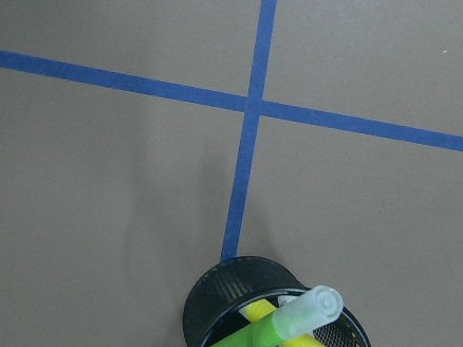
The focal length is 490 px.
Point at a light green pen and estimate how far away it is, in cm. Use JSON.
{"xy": [317, 307], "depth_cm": 20.7}
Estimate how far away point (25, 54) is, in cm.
29.5
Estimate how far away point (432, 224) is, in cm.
33.7
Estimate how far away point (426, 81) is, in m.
0.333
